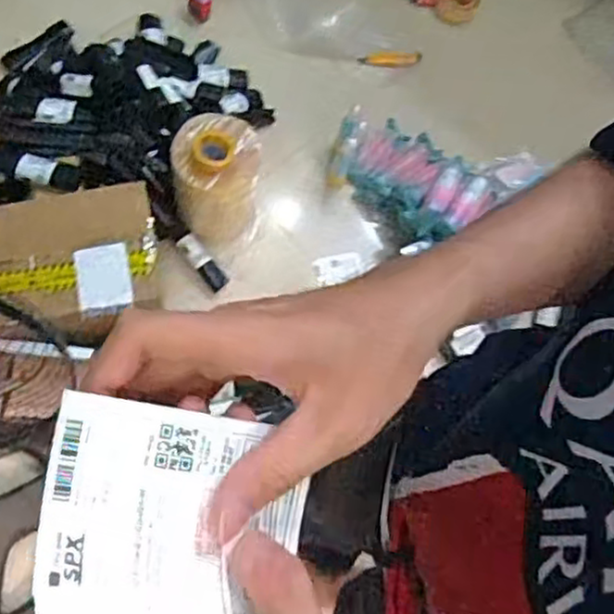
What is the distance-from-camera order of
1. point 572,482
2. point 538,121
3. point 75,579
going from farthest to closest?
point 538,121
point 572,482
point 75,579

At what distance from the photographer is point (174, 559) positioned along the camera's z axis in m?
0.29

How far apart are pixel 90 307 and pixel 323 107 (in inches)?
34.07

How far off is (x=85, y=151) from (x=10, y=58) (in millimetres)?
595

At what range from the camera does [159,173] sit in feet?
5.18

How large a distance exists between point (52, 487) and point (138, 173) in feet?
4.53

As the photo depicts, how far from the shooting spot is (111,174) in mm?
1543

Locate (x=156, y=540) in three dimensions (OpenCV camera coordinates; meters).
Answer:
(-0.060, 0.086, 0.285)

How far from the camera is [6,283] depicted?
131.3 cm

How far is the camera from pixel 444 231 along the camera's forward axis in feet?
5.33

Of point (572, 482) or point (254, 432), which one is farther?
point (572, 482)

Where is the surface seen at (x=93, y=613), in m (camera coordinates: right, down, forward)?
(-0.076, 0.103, 0.260)

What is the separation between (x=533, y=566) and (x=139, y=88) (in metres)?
1.46

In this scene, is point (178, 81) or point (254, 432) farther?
point (178, 81)

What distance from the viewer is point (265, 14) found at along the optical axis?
1859mm

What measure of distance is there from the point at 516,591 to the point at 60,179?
1309 mm

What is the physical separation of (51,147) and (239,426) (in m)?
1.40

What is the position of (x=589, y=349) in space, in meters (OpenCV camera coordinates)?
(0.140, 0.017, 0.387)

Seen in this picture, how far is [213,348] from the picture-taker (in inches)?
11.42

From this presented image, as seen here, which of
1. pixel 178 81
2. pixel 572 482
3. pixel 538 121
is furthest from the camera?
pixel 538 121

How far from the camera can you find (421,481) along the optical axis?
1.717 ft

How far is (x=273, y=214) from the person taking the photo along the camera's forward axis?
172.8cm
